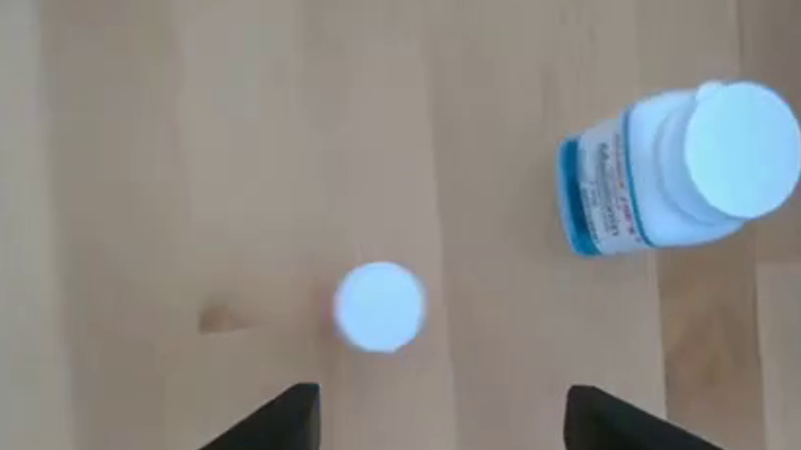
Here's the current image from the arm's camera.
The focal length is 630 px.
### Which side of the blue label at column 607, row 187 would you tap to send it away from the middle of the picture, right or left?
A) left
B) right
A

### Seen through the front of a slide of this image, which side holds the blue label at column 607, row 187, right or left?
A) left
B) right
B

